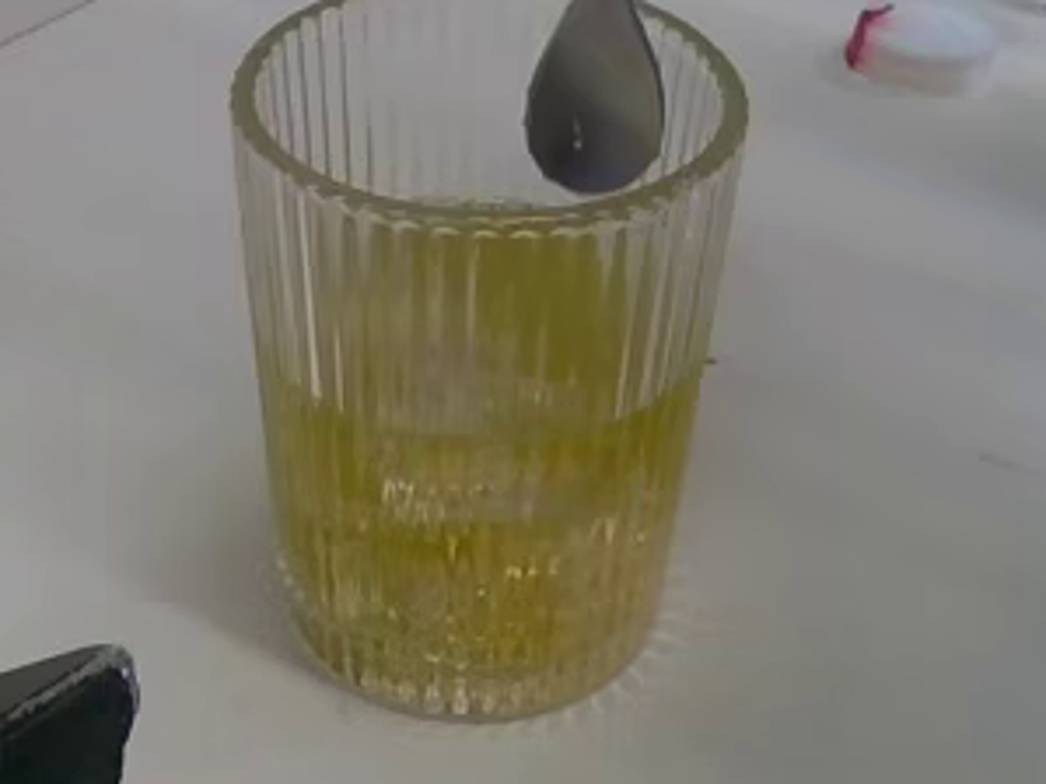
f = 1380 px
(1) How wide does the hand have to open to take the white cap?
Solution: ~4.0 centimetres
